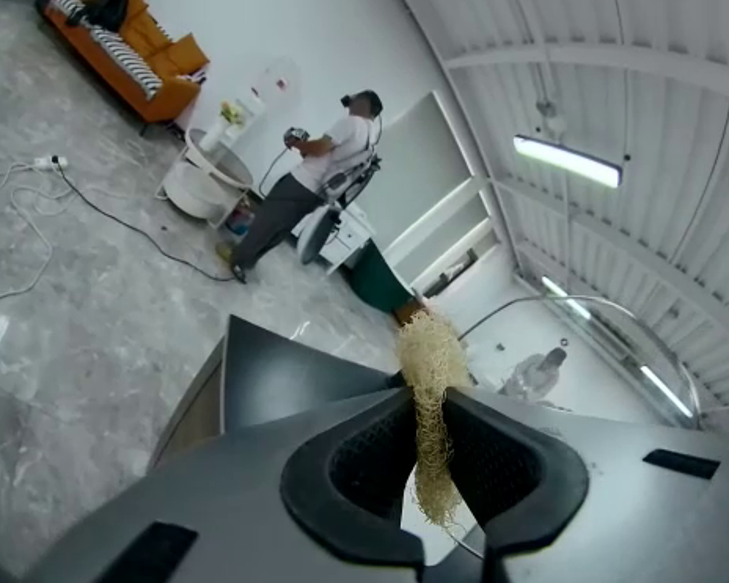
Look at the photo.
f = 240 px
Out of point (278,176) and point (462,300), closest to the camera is point (278,176).
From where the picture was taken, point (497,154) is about 9.2 ft away.
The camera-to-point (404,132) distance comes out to 8.6 ft.
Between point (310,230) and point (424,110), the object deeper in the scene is point (424,110).
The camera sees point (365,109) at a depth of 4.4 ft.
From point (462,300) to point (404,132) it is 11.4 ft.
